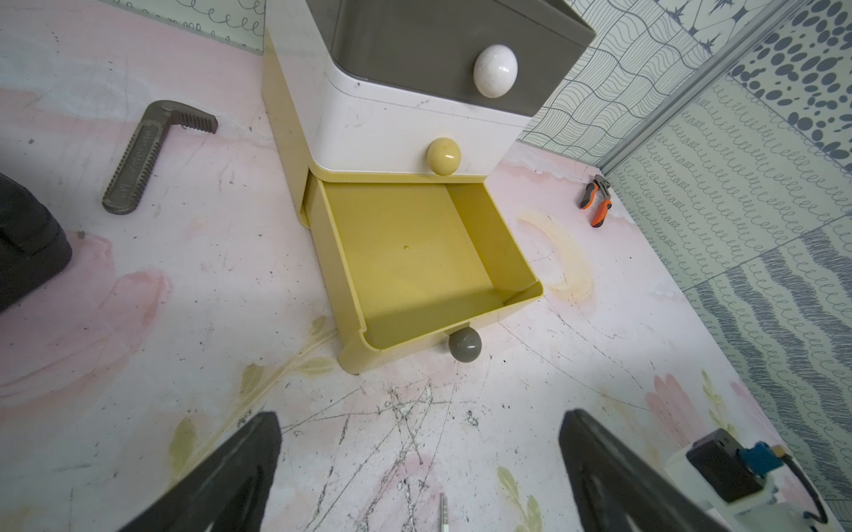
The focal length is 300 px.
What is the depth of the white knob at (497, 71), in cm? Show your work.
Real size ~ 2.8 cm
Edges: (473, 71), (517, 71)
Size in the image = 517 - 473 = 44 px
Distance = focal length * real size / size in the image = 300 * 2.8 / 44 = 19.1 cm
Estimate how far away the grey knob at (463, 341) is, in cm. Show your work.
Real size ~ 2.7 cm
Edges: (459, 330), (472, 361)
Size in the image = sqrt((472 - 459)**2 + (361 - 330)**2) = 34 px
Distance = focal length * real size / size in the image = 300 * 2.7 / 34 = 23.8 cm
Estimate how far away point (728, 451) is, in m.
0.209
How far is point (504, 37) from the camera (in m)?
0.196
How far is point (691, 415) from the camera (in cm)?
40.1
